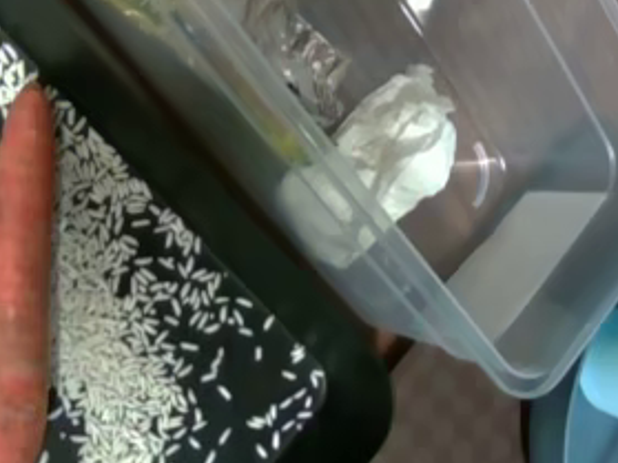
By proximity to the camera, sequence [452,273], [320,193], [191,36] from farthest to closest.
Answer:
1. [452,273]
2. [320,193]
3. [191,36]

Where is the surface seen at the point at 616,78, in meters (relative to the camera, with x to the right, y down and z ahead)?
(0.121, -0.060, 0.276)

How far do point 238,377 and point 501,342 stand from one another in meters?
0.107

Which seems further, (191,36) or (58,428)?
(58,428)

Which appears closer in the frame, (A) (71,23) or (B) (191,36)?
(B) (191,36)

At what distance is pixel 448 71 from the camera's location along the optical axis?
33.9 centimetres

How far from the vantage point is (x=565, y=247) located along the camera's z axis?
29.8 cm

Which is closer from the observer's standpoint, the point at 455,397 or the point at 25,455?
the point at 25,455

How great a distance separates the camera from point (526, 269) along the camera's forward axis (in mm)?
305

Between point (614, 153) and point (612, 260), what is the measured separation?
0.052 m

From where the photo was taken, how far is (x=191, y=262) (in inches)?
11.29

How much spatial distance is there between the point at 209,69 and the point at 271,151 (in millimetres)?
43

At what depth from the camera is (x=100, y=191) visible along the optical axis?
0.271m

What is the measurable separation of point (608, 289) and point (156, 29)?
0.628 feet

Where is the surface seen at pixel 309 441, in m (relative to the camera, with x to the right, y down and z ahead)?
(0.000, 0.090, 0.305)

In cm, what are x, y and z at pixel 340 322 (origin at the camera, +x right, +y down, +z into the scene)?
(1.4, 3.9, 30.8)

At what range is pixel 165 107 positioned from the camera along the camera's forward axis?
0.284m

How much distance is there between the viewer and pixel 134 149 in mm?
275

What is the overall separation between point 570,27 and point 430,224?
109 mm

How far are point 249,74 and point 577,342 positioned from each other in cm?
15.2

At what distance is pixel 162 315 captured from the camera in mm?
282

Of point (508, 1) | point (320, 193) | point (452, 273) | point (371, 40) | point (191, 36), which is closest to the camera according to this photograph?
point (191, 36)

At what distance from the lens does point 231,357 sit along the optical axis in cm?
29.4
